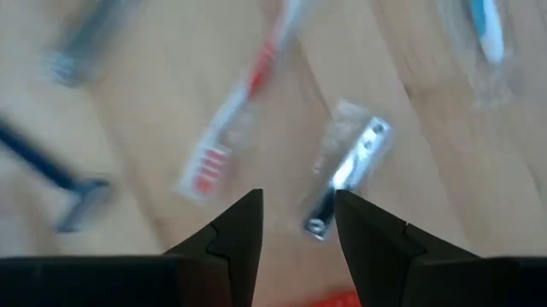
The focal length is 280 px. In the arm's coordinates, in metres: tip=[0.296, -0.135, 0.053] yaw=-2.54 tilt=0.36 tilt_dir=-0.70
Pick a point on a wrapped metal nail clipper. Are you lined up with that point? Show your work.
Wrapped metal nail clipper: pixel (346, 174)
Going straight down, the gripper lands at: (302, 187)
Offset right in the picture ≈ 0.026 m
Offset up in the picture ≈ 0.009 m
Picture right, in the arm's axes = (cos(yaw), sin(yaw)) = (cos(-2.54), sin(-2.54)) = (-0.824, -0.566)
Picture up, in the arm's axes = (-sin(yaw), cos(yaw)) = (0.566, -0.824)
Move = offset right × picture right + offset up × picture up = 0.026 × (-0.824, -0.566) + 0.009 × (0.566, -0.824) = (-0.016, -0.022) m
Goal = tip + move = (0.296, -0.135) + (-0.016, -0.022) = (0.280, -0.157) m
Distance to move = √((-0.016)² + (-0.022)²) = 0.027 m
Lined up (within 0.02 m)? 0.027 ≥ 0.02, so no
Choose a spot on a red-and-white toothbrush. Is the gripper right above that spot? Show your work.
Red-and-white toothbrush: pixel (224, 117)
Going straight down, the gripper lands at: (302, 187)
Offset right in the picture ≈ -0.046 m
Offset up in the picture ≈ 0.043 m
Picture right, in the arm's axes = (cos(yaw), sin(yaw)) = (cos(-2.54), sin(-2.54)) = (-0.824, -0.566)
Picture up, in the arm's axes = (-sin(yaw), cos(yaw)) = (0.566, -0.824)
Move = offset right × picture right + offset up × picture up = -0.046 × (-0.824, -0.566) + 0.043 × (0.566, -0.824) = (0.062, -0.009) m
Goal = tip + move = (0.296, -0.135) + (0.062, -0.009) = (0.358, -0.144) m
Distance to move = √(0.062² + (-0.009)²) = 0.063 m
Lined up (within 0.02 m)? 0.063 ≥ 0.02, so no
